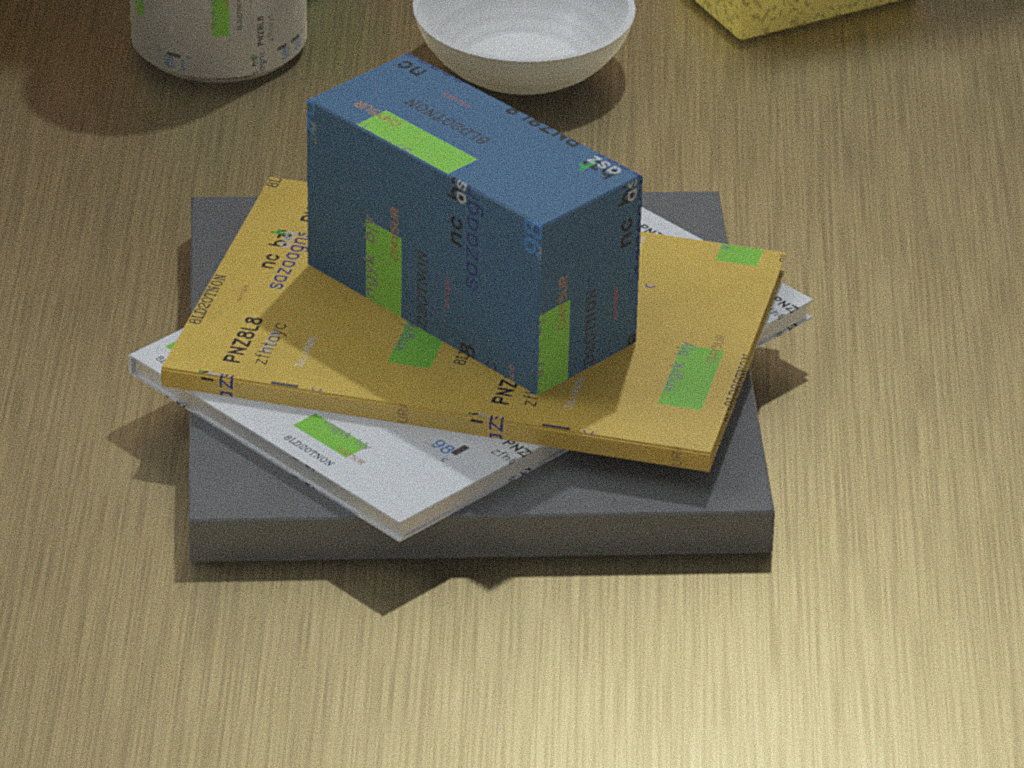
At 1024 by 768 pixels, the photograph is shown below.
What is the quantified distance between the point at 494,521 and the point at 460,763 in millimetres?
138

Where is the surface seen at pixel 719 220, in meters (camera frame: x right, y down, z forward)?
(0.094, -0.074, 2.098)

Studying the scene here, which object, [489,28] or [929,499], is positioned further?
[489,28]

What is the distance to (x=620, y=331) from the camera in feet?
6.44

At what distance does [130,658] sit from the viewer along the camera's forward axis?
6.077 feet

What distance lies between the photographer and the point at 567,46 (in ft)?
7.43

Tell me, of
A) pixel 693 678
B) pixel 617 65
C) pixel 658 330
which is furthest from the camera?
pixel 617 65

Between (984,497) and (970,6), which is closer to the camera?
(984,497)

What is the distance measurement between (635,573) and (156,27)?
46.0 cm

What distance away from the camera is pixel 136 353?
6.493 feet

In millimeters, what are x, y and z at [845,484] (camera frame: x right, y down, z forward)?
(141, 43, 1963)

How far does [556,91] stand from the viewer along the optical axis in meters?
2.23

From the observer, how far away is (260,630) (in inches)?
73.61

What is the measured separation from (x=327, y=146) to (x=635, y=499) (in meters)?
0.21

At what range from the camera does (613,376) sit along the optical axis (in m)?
1.96

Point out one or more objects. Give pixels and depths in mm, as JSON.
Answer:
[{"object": "bowl", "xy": [524, 39], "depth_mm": 2269}]

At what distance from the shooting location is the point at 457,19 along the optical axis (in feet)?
7.43

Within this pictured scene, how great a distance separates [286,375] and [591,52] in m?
0.32
